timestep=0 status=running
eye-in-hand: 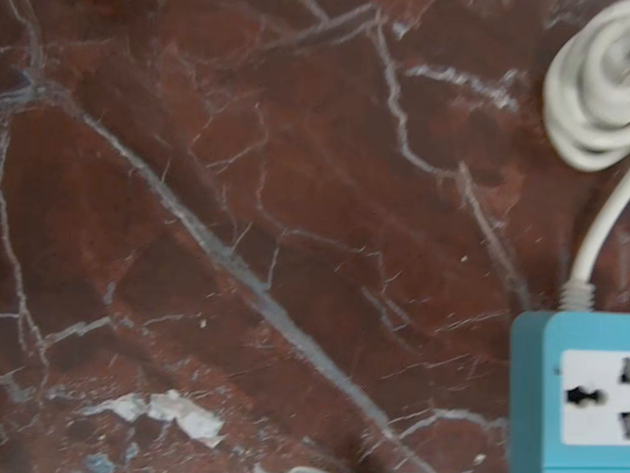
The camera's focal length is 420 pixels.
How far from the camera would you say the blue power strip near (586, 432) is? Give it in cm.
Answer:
~13.8 centimeters
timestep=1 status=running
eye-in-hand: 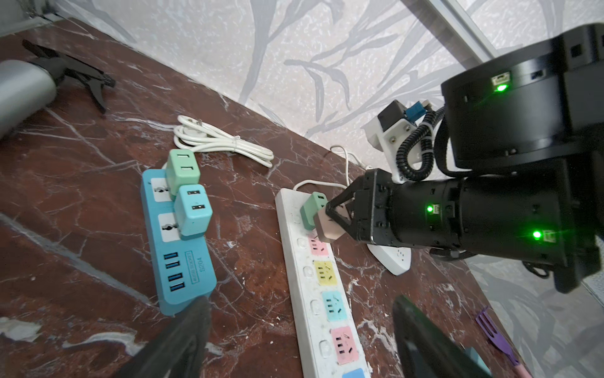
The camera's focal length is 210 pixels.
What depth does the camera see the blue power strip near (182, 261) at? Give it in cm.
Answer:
~22.3 centimeters
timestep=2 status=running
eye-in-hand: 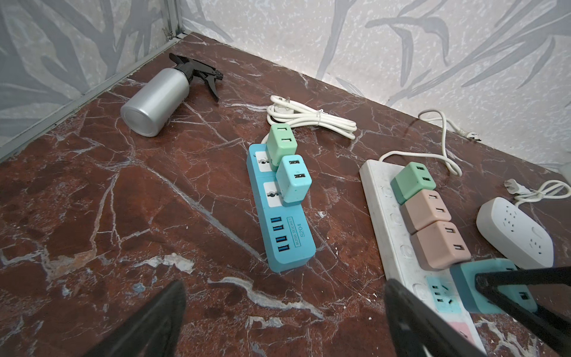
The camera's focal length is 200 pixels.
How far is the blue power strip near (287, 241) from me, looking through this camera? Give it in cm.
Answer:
~22.0 centimeters
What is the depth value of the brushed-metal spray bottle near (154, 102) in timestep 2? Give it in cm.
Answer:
~27.3 centimeters
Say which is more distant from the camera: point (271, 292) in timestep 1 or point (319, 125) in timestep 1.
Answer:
point (319, 125) in timestep 1
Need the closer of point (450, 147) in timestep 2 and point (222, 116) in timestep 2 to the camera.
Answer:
point (222, 116) in timestep 2
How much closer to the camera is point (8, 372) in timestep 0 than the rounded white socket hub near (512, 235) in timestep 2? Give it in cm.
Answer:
13.2 centimeters
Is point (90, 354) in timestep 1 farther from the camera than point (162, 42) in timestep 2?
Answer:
no
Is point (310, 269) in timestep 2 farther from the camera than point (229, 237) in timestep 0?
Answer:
yes
